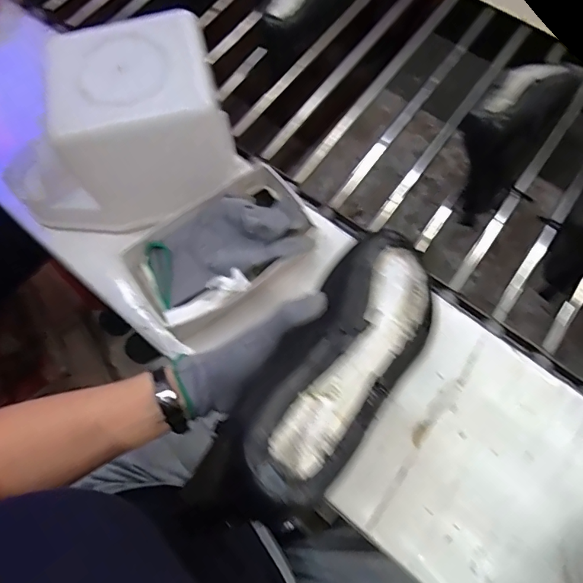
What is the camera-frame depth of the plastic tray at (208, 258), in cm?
48.1
